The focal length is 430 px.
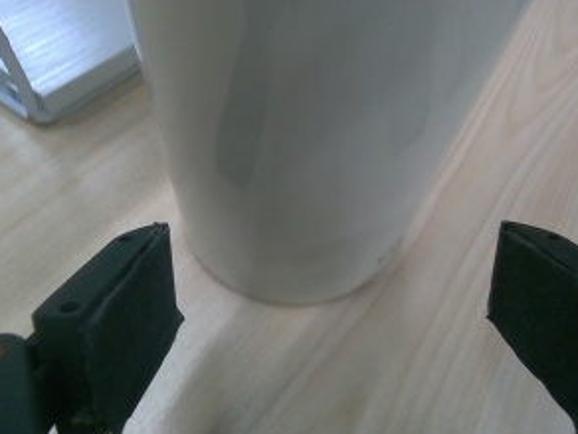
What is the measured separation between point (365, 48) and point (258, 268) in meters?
0.071

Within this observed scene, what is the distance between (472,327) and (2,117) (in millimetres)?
191

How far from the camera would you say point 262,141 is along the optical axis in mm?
80

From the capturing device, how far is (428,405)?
12.1 centimetres

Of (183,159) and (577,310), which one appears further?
(183,159)

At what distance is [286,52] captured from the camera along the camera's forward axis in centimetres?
6.5

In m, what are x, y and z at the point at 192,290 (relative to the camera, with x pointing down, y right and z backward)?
(0.023, -0.030, -0.134)

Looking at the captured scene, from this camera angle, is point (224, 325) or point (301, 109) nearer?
point (301, 109)

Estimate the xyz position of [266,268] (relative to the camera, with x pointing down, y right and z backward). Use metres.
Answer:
(0.014, -0.006, -0.118)

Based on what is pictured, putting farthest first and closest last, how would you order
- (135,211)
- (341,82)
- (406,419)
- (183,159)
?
(135,211), (406,419), (183,159), (341,82)

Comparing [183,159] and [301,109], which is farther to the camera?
[183,159]

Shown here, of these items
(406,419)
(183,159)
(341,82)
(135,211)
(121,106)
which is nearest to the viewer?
(341,82)

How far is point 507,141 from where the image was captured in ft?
0.618

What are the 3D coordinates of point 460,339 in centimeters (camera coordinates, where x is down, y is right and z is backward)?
(3.8, 5.3, -13.3)

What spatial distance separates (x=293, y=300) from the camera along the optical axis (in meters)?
0.132

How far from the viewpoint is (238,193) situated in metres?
0.095

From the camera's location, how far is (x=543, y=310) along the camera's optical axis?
7.7cm

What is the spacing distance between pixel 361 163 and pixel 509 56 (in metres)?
0.192

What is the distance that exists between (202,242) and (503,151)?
13.7 centimetres

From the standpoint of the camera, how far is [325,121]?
75 mm

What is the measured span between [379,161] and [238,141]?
28mm

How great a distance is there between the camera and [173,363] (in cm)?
12.1

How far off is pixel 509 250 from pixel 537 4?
25.0cm
